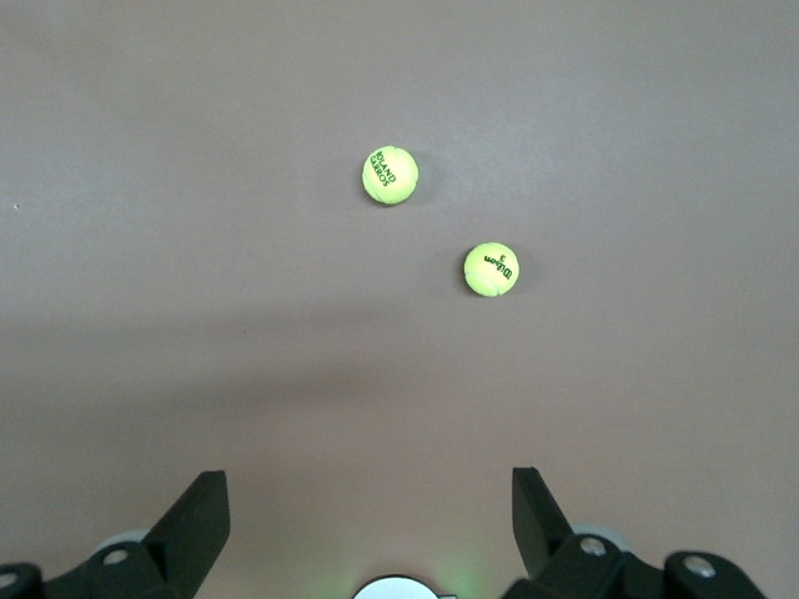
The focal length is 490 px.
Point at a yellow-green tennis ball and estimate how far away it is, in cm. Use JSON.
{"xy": [390, 167], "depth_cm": 56.8}
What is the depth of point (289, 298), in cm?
65.0
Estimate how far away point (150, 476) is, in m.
0.691
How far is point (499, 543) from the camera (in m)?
0.708
